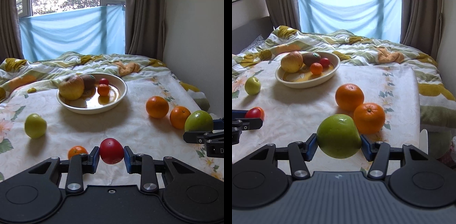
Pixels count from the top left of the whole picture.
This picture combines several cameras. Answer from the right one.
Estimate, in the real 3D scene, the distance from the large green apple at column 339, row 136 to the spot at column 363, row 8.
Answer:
Approximately 1550 mm
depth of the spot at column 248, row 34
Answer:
Approximately 990 mm
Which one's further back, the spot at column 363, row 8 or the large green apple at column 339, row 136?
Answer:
The spot at column 363, row 8
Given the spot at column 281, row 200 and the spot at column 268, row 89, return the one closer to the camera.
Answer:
The spot at column 281, row 200
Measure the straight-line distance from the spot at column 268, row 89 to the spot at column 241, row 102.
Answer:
Approximately 100 mm
